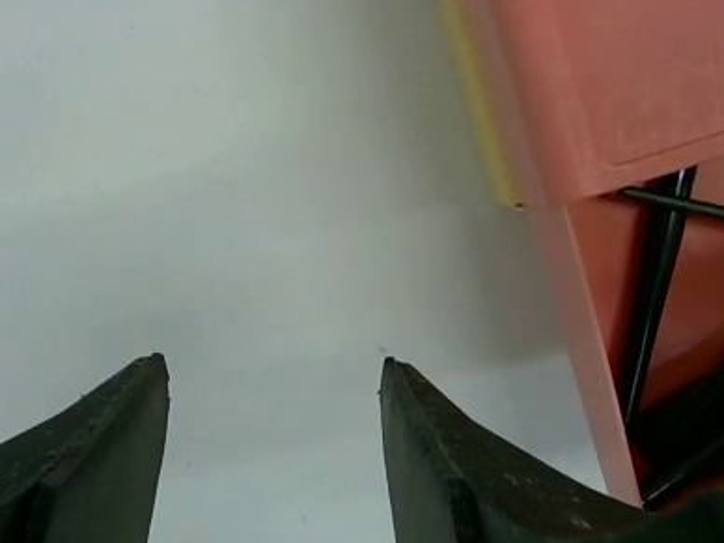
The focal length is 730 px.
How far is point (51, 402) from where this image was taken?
0.360m

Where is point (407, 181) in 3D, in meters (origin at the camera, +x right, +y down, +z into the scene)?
(0.020, -0.041, 0.340)

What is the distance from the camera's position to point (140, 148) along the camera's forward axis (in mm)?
346

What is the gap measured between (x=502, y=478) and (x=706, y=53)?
0.478 ft

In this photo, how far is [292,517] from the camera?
14.10 inches

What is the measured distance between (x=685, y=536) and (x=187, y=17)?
343mm

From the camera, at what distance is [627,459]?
0.698ft

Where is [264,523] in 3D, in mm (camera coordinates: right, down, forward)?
(-49, 126, 359)

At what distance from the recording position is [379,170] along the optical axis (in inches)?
13.39

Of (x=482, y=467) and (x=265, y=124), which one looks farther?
(x=265, y=124)

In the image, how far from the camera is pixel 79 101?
34.5 cm

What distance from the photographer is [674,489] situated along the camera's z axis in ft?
0.819

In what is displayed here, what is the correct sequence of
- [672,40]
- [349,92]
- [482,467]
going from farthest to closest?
[349,92] > [672,40] > [482,467]

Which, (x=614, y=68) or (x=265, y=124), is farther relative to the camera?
(x=265, y=124)

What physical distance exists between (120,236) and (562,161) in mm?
233

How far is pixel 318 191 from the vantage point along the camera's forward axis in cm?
34.3

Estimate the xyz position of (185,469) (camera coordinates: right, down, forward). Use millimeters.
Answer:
(-89, 99, 359)

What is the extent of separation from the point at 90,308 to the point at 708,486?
27.7 cm

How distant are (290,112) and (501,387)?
161mm

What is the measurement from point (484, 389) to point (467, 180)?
9.7 cm

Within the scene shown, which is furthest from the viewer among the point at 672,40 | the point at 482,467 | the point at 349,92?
the point at 349,92

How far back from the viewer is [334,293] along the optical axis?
0.346 meters
